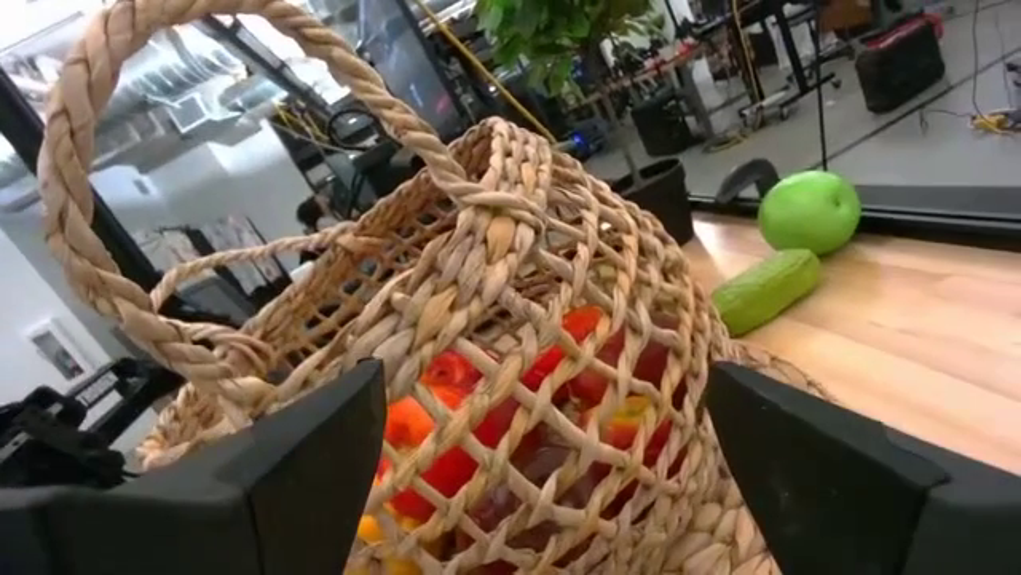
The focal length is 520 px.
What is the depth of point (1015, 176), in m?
2.183
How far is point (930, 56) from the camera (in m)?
3.521
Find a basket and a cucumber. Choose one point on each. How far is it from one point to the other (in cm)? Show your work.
Basket: pixel (501, 245), depth ≈ 18.2 cm
Cucumber: pixel (756, 294), depth ≈ 43.6 cm
Offset in the image plane ≈ 21.6 cm
Depth offset = 43.6 - 18.2 = 25.4 cm
Total distance = √(offset in the image plane² + depth offset²) = √(21.6² + 25.4²) = 33.3 cm
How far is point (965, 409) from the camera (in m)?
0.279
